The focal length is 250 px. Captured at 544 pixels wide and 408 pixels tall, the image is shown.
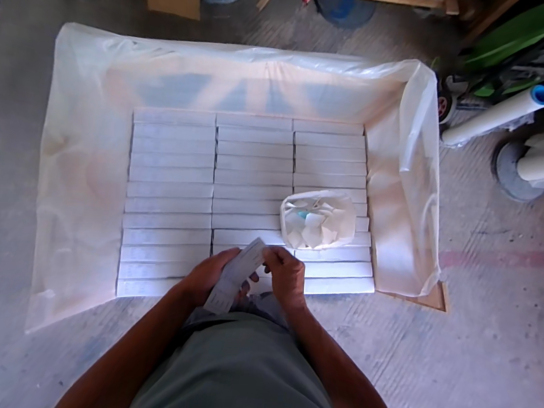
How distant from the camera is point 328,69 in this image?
0.74m

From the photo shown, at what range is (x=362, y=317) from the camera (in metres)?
1.49

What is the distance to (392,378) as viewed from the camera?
152.0 centimetres

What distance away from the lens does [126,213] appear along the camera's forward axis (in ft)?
3.00

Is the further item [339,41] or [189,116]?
[339,41]

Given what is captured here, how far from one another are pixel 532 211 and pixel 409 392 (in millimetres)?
1534

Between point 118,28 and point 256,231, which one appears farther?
point 118,28

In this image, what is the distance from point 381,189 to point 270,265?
2.181 ft

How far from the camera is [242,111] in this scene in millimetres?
1045

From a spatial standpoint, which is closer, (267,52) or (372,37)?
(267,52)

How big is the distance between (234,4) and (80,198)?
5.419 feet

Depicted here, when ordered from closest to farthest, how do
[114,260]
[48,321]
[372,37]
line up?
[48,321] → [114,260] → [372,37]

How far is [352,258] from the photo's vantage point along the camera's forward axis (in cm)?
102.1

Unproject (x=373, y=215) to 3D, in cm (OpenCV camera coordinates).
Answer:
(41.6, 4.6, 102.6)

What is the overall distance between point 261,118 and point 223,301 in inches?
32.41

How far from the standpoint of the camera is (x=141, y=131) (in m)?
1.02

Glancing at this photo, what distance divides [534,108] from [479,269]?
1.00 metres

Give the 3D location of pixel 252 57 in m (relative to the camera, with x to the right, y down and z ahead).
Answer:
(-0.057, -0.431, 0.735)

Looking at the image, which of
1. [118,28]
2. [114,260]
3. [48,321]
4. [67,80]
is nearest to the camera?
[48,321]

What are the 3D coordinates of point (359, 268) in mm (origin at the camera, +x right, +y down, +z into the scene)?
(354, 263, 1017)

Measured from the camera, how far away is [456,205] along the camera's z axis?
166.8 centimetres

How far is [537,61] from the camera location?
1314 mm

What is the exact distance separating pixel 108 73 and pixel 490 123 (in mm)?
1860
